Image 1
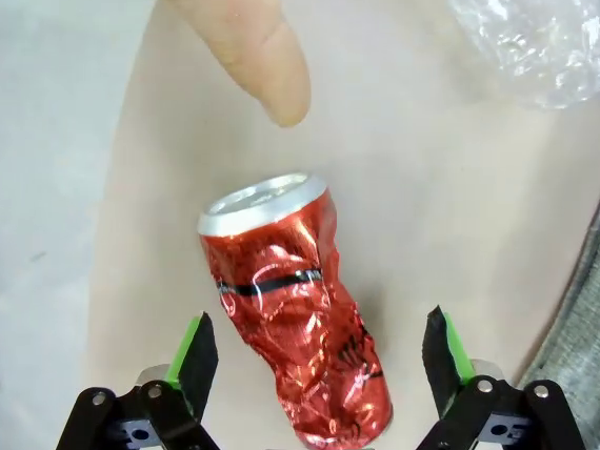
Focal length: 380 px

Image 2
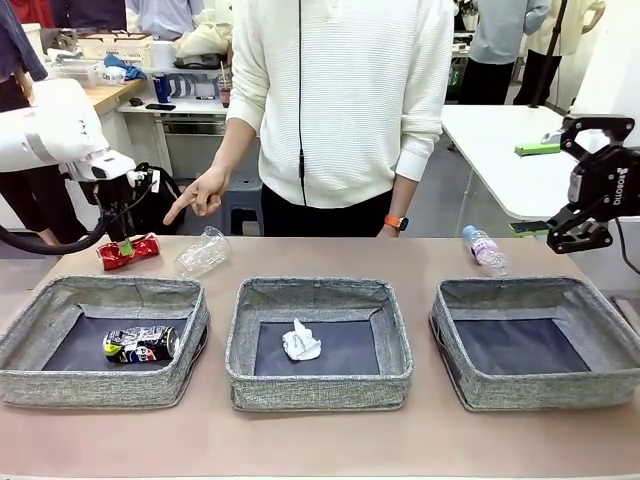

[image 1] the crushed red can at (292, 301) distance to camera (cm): 13.3
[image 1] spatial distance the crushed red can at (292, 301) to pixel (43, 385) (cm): 166.1
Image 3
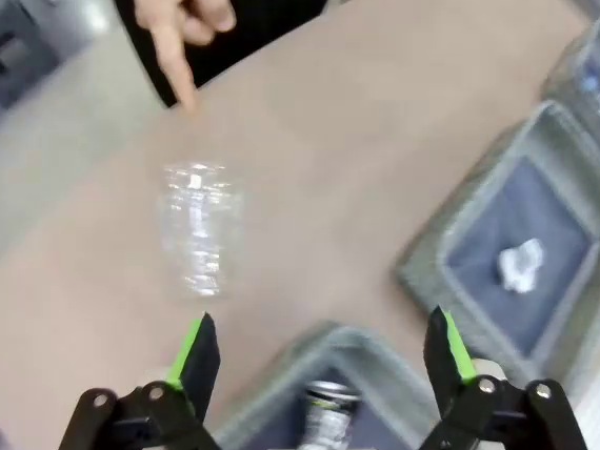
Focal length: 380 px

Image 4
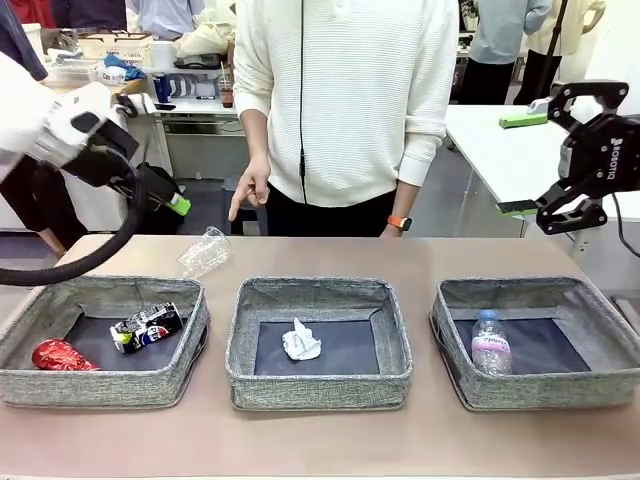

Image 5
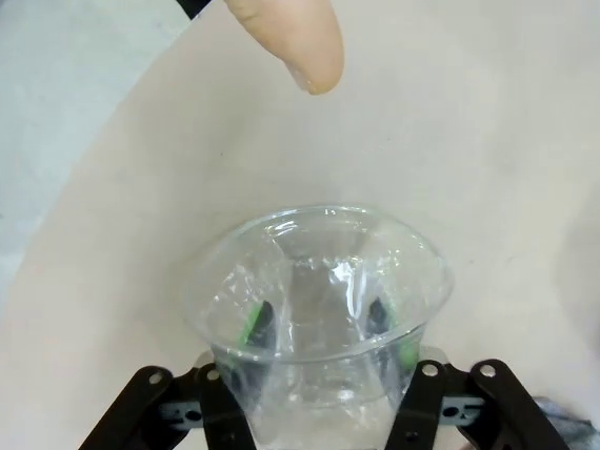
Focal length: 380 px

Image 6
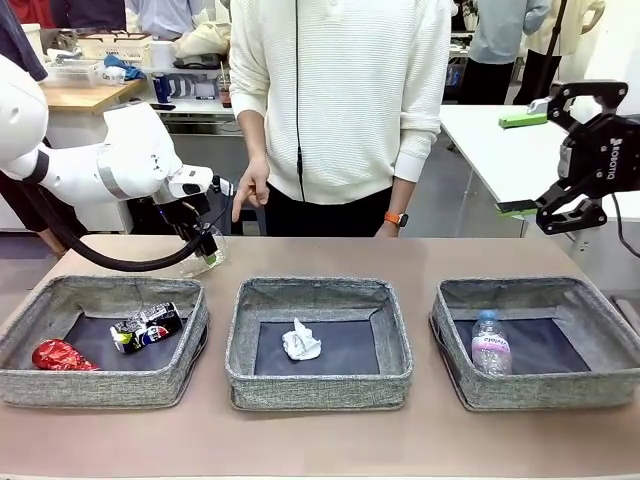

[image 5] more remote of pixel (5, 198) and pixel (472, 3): pixel (5, 198)
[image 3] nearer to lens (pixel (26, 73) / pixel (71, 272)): pixel (71, 272)
